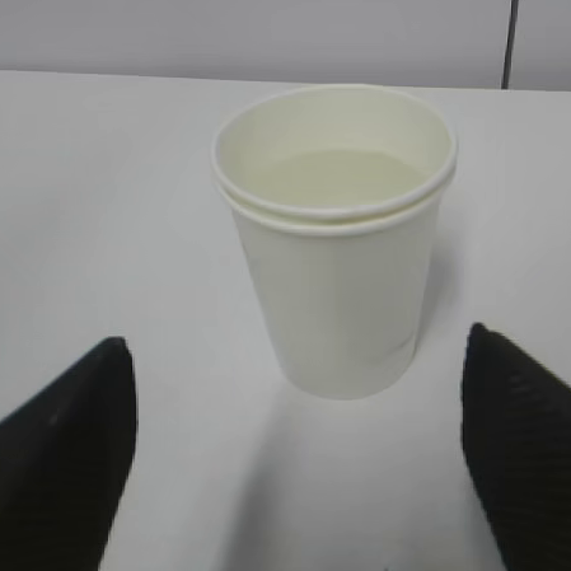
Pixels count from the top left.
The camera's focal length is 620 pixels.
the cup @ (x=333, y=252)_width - 0.060 m
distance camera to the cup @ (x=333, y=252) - 0.163 m
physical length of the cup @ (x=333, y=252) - 0.103 m
